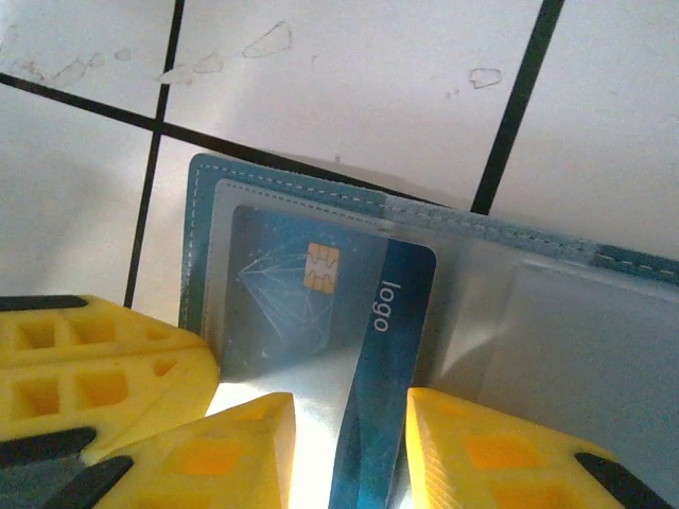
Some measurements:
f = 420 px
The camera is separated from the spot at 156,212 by 13 cm.
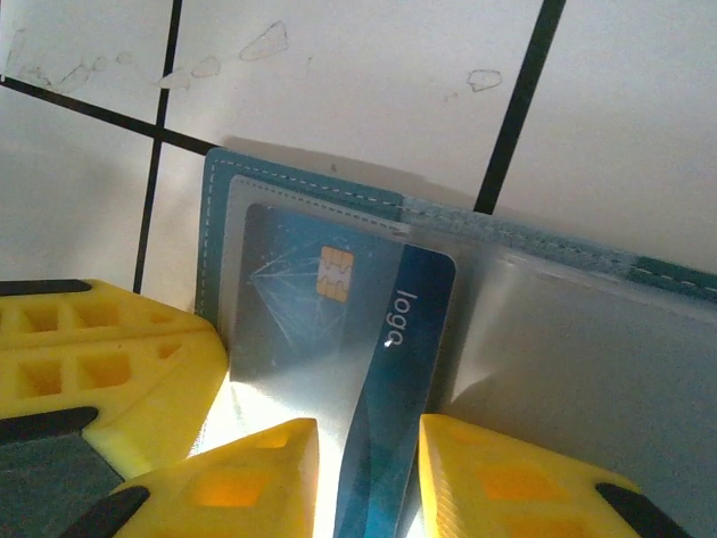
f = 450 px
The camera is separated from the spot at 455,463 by 7 cm.
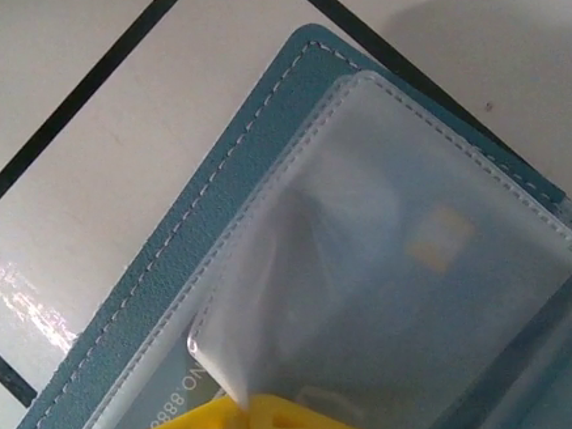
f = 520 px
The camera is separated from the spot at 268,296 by 9 cm.
